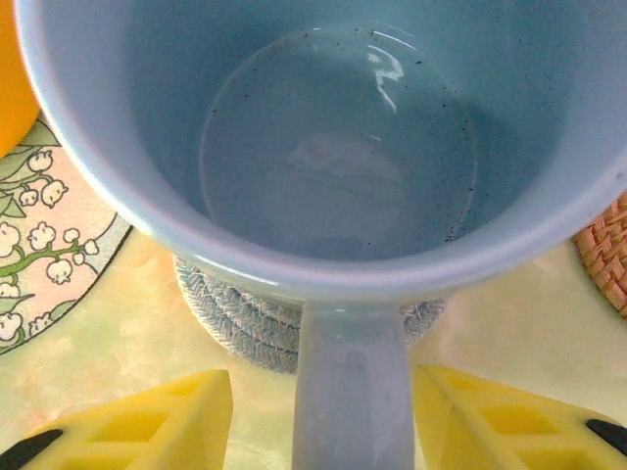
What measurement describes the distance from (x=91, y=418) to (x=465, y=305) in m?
0.11

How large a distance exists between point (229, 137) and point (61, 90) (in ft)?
0.24

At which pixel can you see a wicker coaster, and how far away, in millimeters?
[607,255], 130 millimeters

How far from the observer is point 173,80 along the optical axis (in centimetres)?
9.5

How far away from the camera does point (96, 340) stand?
13.4cm

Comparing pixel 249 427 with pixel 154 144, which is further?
pixel 249 427

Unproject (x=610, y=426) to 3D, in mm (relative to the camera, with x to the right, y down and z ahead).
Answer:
(49, 32, 62)

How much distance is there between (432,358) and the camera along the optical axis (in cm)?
12.8

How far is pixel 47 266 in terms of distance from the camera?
135 millimetres

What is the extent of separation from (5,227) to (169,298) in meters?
0.07

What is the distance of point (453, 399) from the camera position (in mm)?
72

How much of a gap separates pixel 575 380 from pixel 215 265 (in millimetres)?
138

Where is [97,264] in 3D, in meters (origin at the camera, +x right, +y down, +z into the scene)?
(-0.078, 0.010, 0.135)

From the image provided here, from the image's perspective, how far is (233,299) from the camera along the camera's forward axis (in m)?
0.13

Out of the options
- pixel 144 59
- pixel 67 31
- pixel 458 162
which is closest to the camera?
pixel 67 31

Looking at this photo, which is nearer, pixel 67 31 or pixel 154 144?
pixel 67 31

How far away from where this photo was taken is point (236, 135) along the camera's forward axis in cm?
12.6

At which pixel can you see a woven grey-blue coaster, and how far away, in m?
[236, 324], 0.130 m

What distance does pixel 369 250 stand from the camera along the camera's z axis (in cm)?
12.4

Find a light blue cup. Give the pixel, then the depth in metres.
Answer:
(333, 147), 0.128 metres
